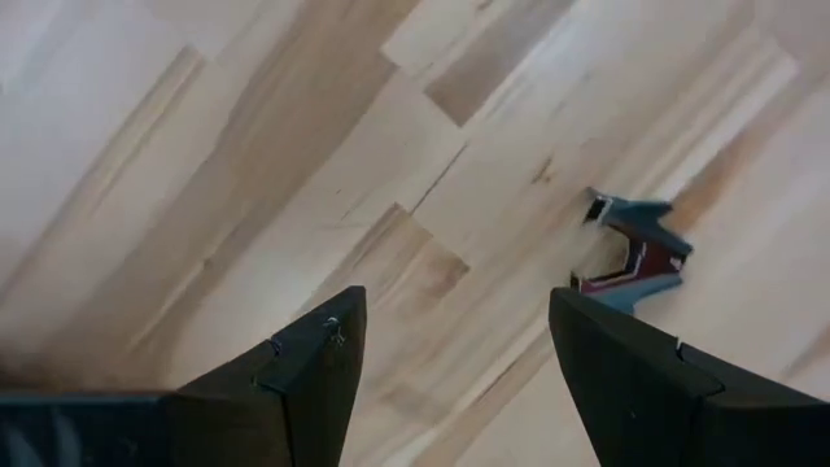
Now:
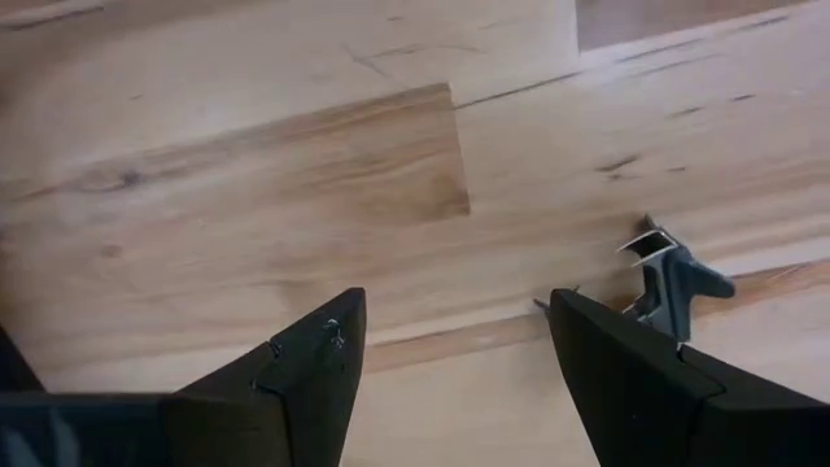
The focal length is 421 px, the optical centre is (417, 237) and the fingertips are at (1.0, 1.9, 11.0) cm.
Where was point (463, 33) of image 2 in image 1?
[382, 173]
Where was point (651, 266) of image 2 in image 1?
[611, 223]
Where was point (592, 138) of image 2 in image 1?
[511, 167]
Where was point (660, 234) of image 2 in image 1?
[598, 198]
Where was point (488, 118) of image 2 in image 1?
[436, 204]
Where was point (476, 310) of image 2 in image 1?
[523, 332]
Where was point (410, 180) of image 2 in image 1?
[415, 276]
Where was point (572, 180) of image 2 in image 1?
[521, 201]
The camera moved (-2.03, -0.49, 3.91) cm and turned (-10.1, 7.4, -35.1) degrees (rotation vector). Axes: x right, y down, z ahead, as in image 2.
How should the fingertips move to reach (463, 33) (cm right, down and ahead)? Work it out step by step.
Match in image 1: (382, 173)
Lens distortion: small
Without the rotation = (382, 173) rotated by (10.1, -7.4, 35.1) degrees = (396, 71)
Shift in x = 396 − 463 = -67 px
Pixels from centre = 396 − 417 = -21 px
Depth = (focal length × move right − pixels from centre × move ahead) / shift = (421 × (-2.03) − (-21) × 3.91) / (-67) = (-854.63 − (-82.11)) / (-67) = -772.52 / (-67) = 11.5 cm
Right of the camera = (x − centre x) × depth / focal length = (463 − 417) × 11.5 / 421 = 1.3 cm
Down from the camera = (y − centre y) × depth / focal length = (33 − 237) × 11.5 / 421 = -5.6 cm
Offset = (right, down, depth) − fingertips = (1.3, -5.6, 11.5) − (1.0, 1.9, 11.0) = (0.3, -7.5, 0.5) cm
If I closed now, would that point be between the fingertips? no
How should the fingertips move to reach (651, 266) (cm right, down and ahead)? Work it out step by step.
Match in image 1: (611, 223)
Lens distortion: small
Without the rotation = (611, 223) rotated by (10.1, -7.4, 35.1) degrees = (547, 248)
Shift in x = 547 − 651 = -104 px
Pixels from centre = 547 − 417 = 130 px
Depth = (focal length × move right − pixels from centre × move ahead) / shift = (421 × (-2.03) − 130 × 3.91) / (-104) = (-854.63 − 508.3) / (-104) = -1362.93 / (-104) = 13.1 cm
Right of the camera = (x − centre x) × depth / focal length = (651 − 417) × 13.1 / 421 = 7.3 cm
Down from the camera = (y − centre y) × depth / focal length = (266 − 237) × 13.1 / 421 = 0.9 cm
Offset = (right, down, depth) − fingertips = (7.3, 0.9, 13.1) − (1.0, 1.9, 11.0) = (6.3, -1.0, 2.1) cm
If I closed now, would that point be between the fingertips? no
